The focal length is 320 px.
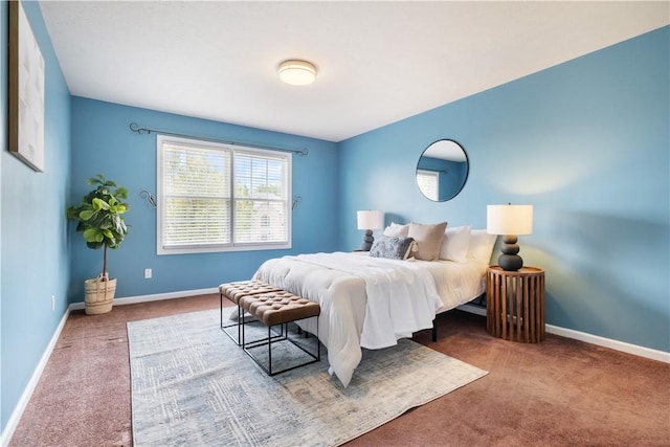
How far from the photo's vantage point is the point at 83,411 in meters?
1.79

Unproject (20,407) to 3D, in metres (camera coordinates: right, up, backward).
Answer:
(-1.72, -1.00, -1.73)

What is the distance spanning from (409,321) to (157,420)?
5.88 feet

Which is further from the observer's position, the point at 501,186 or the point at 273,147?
the point at 273,147

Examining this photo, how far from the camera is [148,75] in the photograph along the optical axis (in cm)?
323

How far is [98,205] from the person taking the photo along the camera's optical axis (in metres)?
3.38

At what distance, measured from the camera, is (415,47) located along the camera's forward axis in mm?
2693

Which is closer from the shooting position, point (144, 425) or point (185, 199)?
point (144, 425)

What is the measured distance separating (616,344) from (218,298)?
430 cm

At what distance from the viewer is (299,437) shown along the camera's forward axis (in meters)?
1.58

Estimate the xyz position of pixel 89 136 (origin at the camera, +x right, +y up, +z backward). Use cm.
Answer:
(-301, 107, -389)

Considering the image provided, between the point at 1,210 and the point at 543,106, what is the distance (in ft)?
13.6

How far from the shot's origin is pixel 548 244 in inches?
123

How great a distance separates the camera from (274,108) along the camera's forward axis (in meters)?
4.18

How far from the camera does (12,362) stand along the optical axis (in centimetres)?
164

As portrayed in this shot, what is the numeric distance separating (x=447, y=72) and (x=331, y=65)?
3.84 ft

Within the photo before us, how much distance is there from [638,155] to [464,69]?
1620mm

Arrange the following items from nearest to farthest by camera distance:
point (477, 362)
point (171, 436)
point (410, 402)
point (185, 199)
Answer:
point (171, 436), point (410, 402), point (477, 362), point (185, 199)

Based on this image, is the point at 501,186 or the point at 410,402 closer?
the point at 410,402

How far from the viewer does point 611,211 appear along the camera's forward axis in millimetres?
2709

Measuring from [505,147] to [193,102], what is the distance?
3.72m

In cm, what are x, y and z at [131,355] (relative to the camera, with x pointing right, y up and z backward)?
(-162, -105, -253)

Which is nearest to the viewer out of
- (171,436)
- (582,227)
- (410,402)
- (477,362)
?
(171,436)
